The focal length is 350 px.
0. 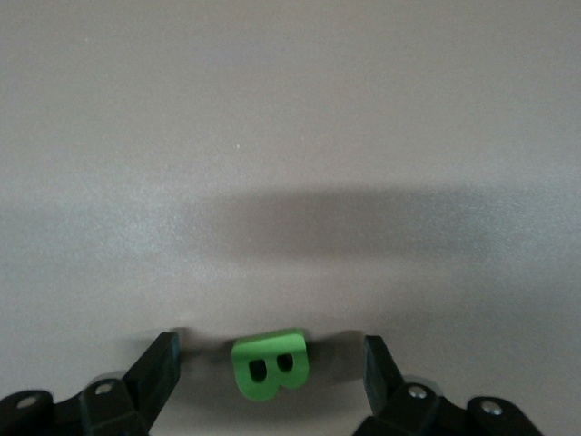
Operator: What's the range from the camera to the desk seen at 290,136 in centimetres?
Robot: ~15.5 centimeters
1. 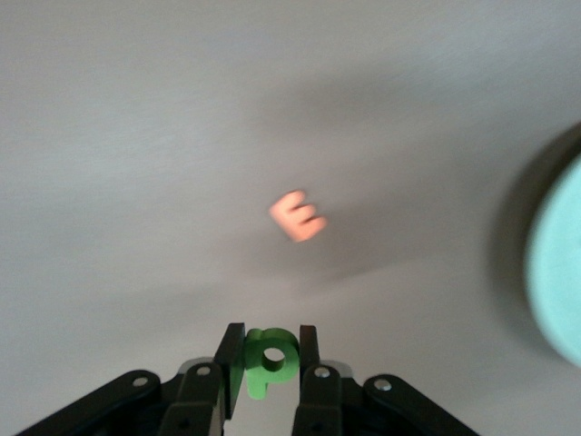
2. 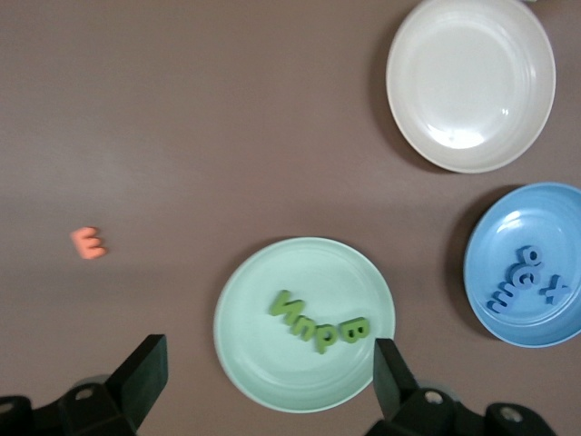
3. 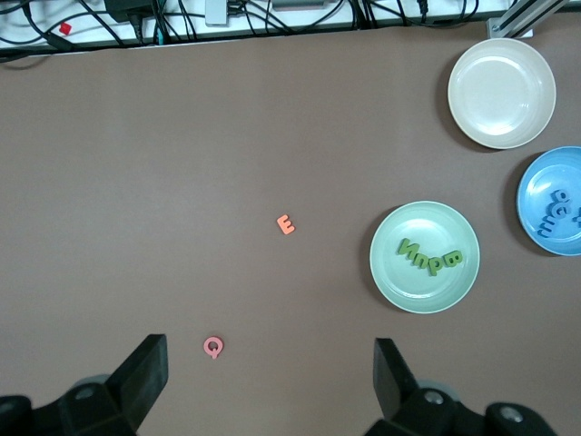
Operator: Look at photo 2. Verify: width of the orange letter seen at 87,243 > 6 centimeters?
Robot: no
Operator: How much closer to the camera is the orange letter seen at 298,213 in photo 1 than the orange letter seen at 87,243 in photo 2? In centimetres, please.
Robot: 13.4 centimeters
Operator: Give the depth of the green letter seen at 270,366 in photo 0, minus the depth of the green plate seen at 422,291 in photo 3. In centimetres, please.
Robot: -48.9 centimeters
